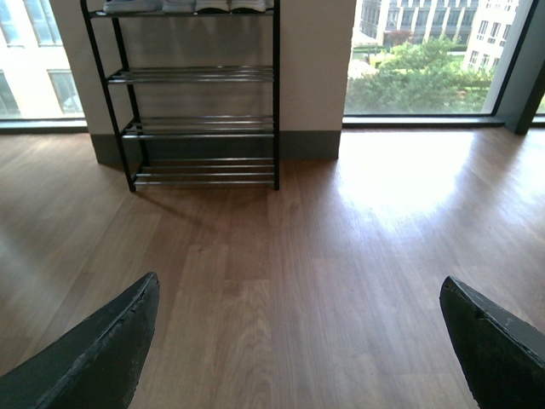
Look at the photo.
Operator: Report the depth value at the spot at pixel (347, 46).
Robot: 41.7 inches.
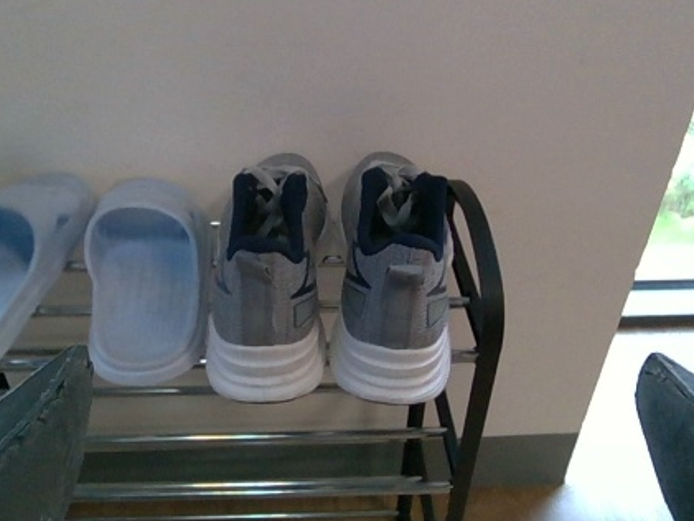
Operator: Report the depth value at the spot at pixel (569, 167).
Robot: 25.2 inches.
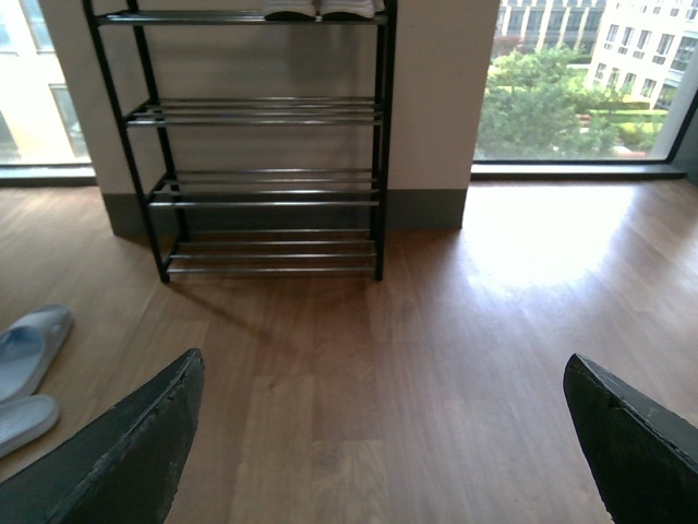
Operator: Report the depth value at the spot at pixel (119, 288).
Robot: 38.5 inches.
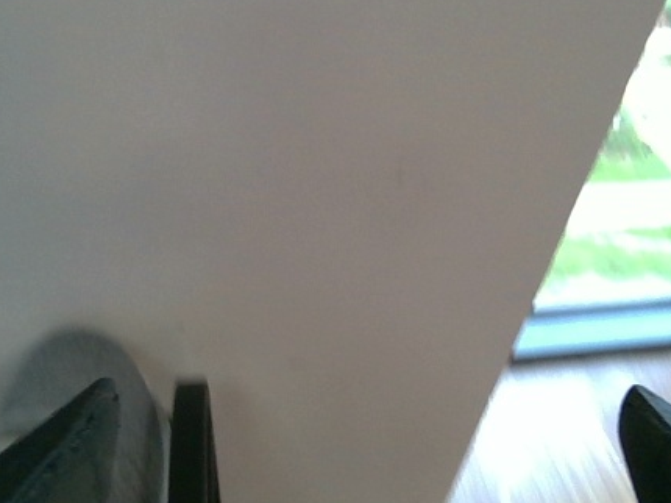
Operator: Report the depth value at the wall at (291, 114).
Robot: 11.8 inches.
